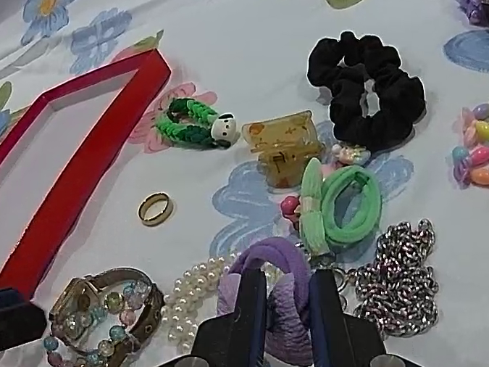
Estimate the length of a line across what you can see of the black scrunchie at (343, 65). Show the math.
Physical span: about 4.8 cm
Edge pixels: (329, 106), (404, 71)
Span in the image = sqrt((404 - 329)^2 + (106 - 71)^2) = 83 px
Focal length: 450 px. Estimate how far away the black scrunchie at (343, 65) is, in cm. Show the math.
Depth = focal length * physical span / span in the image = 450 * 4.8 / 83 = 26.0 cm
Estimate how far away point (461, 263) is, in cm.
17.6
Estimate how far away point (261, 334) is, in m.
0.094
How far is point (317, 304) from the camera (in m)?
0.105
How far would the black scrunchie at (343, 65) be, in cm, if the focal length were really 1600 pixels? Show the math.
Depth = focal length * physical span / span in the image = 1600 * 4.8 / 83 = 92.5 cm
